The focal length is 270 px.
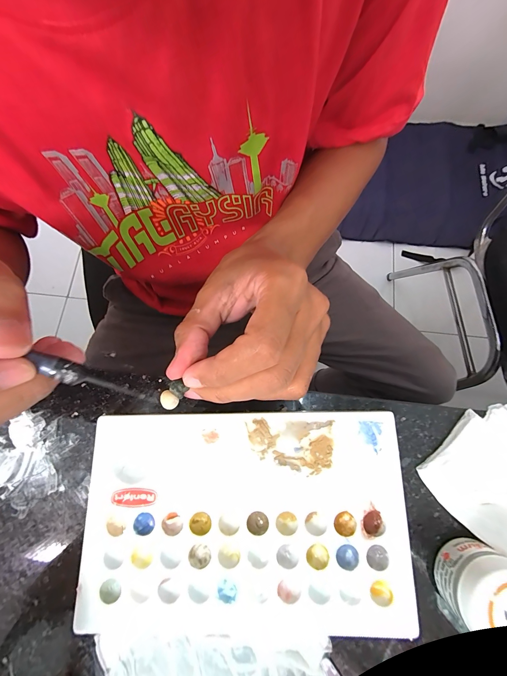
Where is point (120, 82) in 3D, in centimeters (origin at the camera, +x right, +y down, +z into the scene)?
(-7.3, -14.0, 14.5)

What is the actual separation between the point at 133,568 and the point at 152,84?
0.827ft

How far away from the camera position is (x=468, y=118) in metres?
1.087

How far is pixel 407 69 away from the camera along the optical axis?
0.696 ft

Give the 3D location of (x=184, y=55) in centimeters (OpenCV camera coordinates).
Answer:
(-3.8, -15.3, 14.4)

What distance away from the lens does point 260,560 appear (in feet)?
0.407

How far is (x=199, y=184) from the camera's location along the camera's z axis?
22.5cm

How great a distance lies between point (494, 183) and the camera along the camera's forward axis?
102.6 cm

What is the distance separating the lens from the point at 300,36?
0.152 metres

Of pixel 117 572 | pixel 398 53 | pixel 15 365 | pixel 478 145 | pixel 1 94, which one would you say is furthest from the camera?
pixel 478 145

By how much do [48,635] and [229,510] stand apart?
0.348ft

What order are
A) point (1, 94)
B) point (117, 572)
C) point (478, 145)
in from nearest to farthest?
1. point (117, 572)
2. point (1, 94)
3. point (478, 145)

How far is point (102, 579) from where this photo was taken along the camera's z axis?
0.408 feet

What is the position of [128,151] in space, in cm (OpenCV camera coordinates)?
(-8.9, -13.3, 18.9)

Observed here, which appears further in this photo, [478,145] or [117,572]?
[478,145]

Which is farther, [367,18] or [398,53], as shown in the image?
[398,53]

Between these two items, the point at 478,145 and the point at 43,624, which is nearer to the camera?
the point at 43,624

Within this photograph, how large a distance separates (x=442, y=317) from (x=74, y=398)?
972mm

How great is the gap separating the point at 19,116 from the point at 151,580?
276mm

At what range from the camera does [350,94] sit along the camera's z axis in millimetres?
227

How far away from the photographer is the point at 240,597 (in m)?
0.121

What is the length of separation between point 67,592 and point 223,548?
0.272 ft
